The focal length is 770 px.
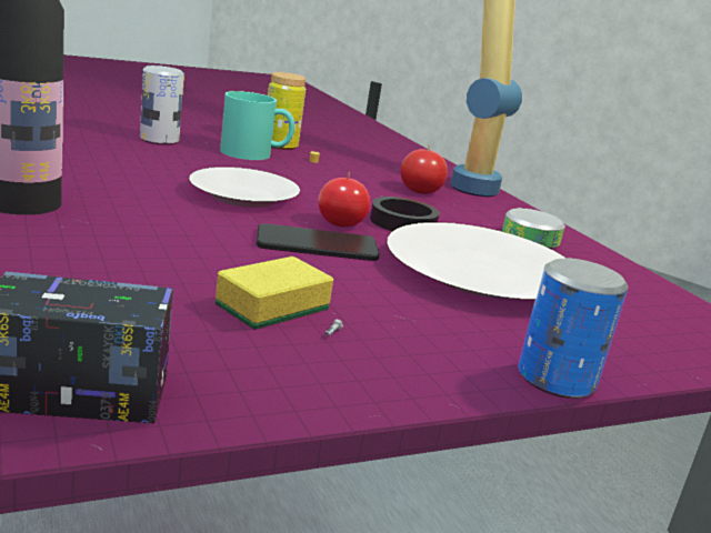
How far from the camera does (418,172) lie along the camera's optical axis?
1.222m

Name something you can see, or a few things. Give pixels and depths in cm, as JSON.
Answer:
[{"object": "phone", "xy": [317, 242], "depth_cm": 94.3}, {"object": "jar", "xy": [288, 101], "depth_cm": 136.2}, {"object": "box", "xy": [82, 348], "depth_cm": 52.8}]

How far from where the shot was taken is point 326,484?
1761 mm

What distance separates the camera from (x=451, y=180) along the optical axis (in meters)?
1.335

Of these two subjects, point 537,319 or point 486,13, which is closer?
point 537,319

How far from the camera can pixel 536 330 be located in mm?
688

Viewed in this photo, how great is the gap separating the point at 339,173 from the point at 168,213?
0.395 metres

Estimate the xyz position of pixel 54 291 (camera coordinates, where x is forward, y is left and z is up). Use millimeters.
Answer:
(555, 218, -18)

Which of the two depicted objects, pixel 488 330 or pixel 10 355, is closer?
pixel 10 355

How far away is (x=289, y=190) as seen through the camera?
111.0cm

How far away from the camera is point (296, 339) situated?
714 millimetres

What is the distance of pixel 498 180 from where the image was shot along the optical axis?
4.284ft

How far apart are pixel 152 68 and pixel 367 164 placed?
404 millimetres

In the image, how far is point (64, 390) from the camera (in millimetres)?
538

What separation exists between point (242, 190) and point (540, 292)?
1.825 feet

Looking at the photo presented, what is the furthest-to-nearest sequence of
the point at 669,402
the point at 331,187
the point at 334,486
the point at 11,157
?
the point at 334,486 → the point at 331,187 → the point at 11,157 → the point at 669,402

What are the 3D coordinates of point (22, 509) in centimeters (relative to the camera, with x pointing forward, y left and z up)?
(49.4, 21.5, -15.7)

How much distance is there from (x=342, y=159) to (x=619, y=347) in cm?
72.1
